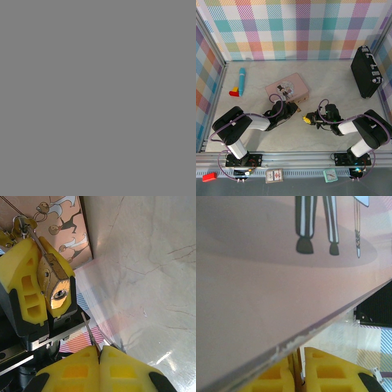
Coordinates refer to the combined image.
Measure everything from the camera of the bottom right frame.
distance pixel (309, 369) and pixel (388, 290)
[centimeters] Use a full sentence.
Between pixel (309, 369) and pixel (388, 290), the distance is 48.9 cm.
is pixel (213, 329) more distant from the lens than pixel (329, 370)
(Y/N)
N
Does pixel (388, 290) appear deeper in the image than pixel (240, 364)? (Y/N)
Y
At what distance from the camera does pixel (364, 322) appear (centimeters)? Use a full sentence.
The z-distance from the camera to pixel (364, 322) is 48.8 cm.
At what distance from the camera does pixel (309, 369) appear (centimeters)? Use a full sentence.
The depth at pixel (309, 369) is 6.5 cm.
